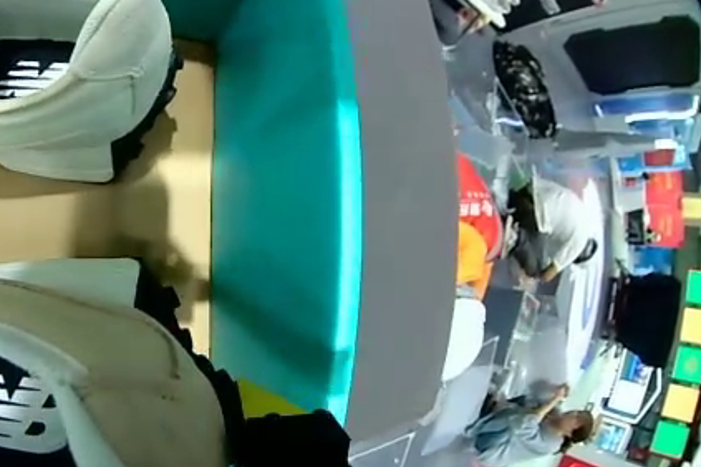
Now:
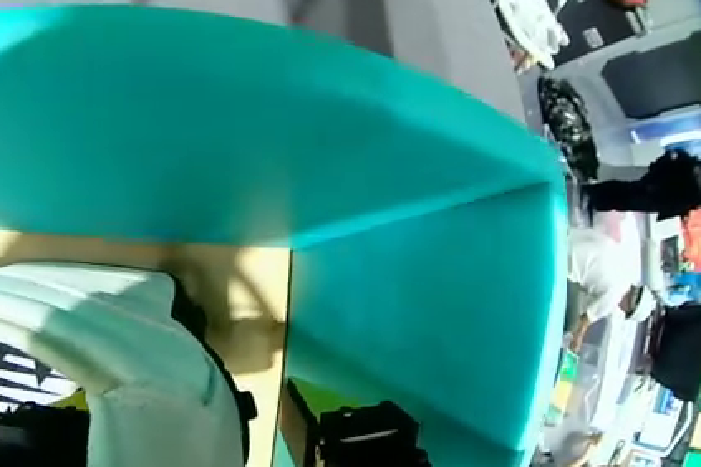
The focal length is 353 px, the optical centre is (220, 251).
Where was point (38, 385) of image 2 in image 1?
[39, 74]
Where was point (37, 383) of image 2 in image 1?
[38, 73]
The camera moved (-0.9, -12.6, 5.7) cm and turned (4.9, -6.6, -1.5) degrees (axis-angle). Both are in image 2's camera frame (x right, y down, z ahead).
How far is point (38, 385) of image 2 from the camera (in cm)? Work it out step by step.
Same point in image 1: (39, 74)
Lens distortion: too large to triangulate
Depth by eye ≈ 10.5 cm
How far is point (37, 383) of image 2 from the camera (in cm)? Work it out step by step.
Same point in image 1: (38, 73)
Lens distortion: too large to triangulate
Depth by eye ≈ 10.5 cm
